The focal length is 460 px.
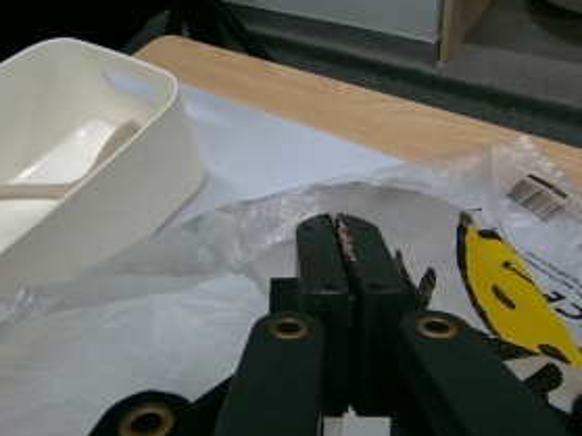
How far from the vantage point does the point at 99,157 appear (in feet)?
1.376

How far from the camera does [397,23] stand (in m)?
1.477

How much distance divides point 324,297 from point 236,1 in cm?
199.9

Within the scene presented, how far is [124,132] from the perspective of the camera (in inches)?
15.57

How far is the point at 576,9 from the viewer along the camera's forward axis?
56.50 inches

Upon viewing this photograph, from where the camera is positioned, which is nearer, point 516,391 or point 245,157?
point 516,391

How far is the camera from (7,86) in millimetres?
404

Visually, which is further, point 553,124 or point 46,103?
point 553,124

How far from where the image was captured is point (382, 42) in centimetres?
154.4

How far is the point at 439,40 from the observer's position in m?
1.434

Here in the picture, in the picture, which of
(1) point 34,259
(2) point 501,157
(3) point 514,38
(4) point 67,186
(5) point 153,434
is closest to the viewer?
(5) point 153,434

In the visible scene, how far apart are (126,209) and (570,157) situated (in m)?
0.352

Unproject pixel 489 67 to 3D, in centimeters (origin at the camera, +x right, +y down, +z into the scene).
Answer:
(62.3, -47.3, 141.3)

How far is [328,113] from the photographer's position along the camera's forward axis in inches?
17.81

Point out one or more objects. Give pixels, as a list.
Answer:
- bag (161, 305)
- yellow printed label (516, 305)

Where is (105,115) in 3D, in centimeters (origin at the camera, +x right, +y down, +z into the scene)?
(-19.0, -10.5, 46.1)

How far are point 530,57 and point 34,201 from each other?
1.489 meters

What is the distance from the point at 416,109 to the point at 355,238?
37.5cm
